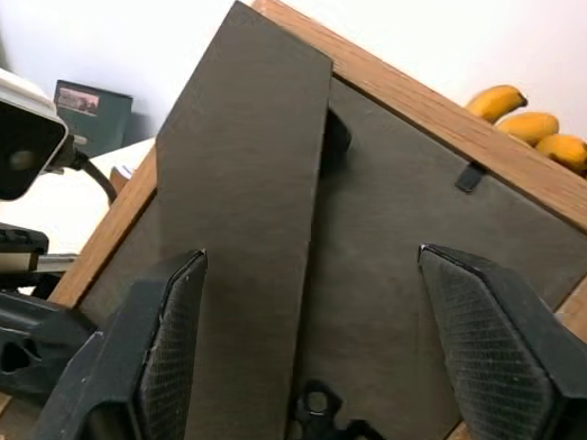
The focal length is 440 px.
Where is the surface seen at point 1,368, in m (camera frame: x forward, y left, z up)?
(0.113, 0.079, -0.040)

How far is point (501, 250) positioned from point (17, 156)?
0.538 feet

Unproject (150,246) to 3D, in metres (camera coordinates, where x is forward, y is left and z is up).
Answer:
(0.127, 0.042, -0.008)

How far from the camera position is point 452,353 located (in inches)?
3.57

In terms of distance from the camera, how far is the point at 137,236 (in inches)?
5.07

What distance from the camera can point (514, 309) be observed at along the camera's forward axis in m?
0.072

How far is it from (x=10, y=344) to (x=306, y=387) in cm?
8.1

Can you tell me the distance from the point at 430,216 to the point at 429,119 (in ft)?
0.080

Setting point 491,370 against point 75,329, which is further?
point 75,329

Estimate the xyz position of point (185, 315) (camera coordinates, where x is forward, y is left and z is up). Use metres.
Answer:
(0.084, 0.021, -0.019)

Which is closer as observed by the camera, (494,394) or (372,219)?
(494,394)

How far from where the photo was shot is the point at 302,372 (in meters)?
0.115

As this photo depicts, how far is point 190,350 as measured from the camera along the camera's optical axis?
8.6 cm

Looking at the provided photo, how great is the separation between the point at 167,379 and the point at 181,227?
5.0 cm

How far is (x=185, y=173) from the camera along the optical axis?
0.112m

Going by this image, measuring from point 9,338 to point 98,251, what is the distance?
3.3 cm

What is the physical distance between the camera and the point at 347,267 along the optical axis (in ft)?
0.372

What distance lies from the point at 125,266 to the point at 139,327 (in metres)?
0.067

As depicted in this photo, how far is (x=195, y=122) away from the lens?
11.2 centimetres

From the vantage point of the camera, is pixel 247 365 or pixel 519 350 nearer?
pixel 519 350

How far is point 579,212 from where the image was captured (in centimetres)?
10.4
